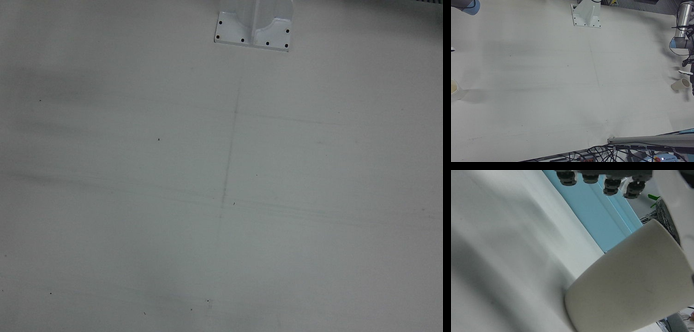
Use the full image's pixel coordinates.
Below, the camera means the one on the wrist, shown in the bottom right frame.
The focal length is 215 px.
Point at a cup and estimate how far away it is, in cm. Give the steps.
Position in the image: (632, 290)
Endpoints: (609, 250), (645, 325)
Span in the image = sqrt((645 - 609)**2 + (325 - 250)**2) = 83 px
True span ~ 6.6 cm
Depth = focal length * true span / span in the image = 215 * 6.6 / 83 = 17.1 cm
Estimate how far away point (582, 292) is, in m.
0.179
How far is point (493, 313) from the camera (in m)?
0.115
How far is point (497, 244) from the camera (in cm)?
15.7
